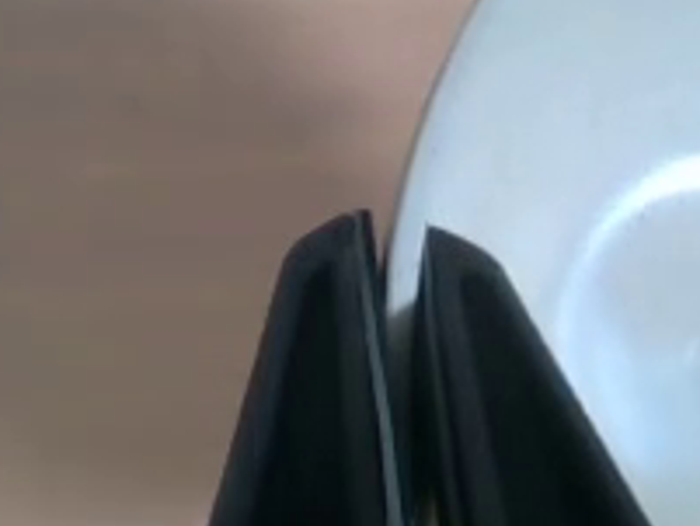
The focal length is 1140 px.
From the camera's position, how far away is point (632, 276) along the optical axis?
18.6 centimetres

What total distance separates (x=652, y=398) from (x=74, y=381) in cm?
14.0

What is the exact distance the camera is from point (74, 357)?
269mm

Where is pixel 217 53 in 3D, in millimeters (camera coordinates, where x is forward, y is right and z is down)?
(309, -36, -56)

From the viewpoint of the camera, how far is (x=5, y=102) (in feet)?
0.944

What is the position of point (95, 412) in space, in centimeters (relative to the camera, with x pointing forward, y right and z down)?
(26.5, -6.0, 3.5)

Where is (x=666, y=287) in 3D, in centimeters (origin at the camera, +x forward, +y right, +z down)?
(18.8, 5.2, 0.4)

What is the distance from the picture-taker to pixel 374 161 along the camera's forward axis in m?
0.311

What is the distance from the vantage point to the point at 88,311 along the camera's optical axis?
27.4 cm

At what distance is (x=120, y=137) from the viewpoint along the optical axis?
293 millimetres

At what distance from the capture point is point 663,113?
179mm

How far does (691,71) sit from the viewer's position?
6.94 inches

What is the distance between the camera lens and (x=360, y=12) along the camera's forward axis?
326mm
